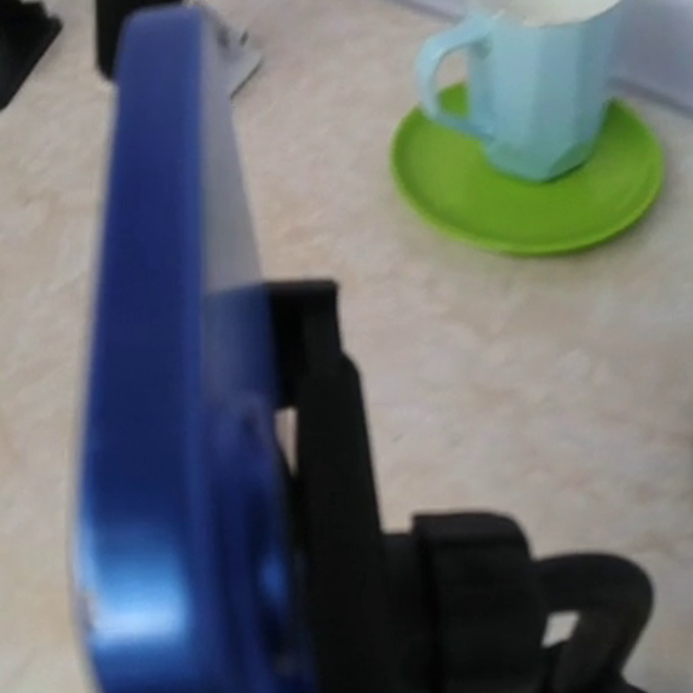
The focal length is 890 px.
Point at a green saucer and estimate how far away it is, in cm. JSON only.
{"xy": [499, 212], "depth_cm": 46.9}
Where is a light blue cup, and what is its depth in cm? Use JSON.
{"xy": [537, 32], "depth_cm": 39.0}
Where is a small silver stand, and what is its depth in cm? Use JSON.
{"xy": [240, 56], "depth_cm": 58.6}
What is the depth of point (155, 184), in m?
0.065
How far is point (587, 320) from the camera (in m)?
0.424
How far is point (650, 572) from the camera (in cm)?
34.2
